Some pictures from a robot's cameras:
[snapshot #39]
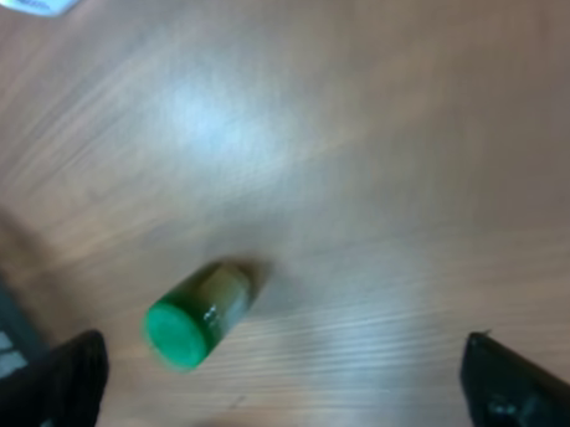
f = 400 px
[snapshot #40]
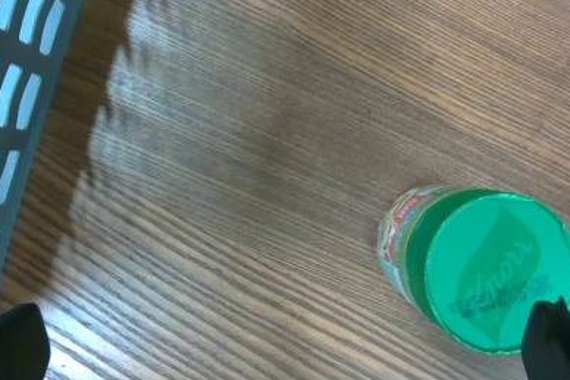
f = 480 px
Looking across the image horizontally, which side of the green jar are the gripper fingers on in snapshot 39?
right
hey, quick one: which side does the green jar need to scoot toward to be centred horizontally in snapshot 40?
left
